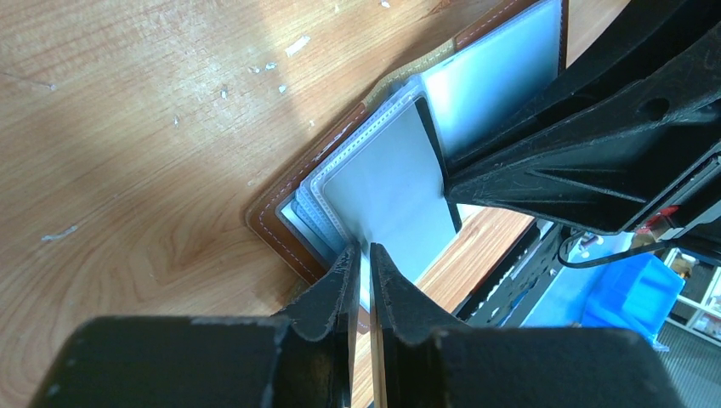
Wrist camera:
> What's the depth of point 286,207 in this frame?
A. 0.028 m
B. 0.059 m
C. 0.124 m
C
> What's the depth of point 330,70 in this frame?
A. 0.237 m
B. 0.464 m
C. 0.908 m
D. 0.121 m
D
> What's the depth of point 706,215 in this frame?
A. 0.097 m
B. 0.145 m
B
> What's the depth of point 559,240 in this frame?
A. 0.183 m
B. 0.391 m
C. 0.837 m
B
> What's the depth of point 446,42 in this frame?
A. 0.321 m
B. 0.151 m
B
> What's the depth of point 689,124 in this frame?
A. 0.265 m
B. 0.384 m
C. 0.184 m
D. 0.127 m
D
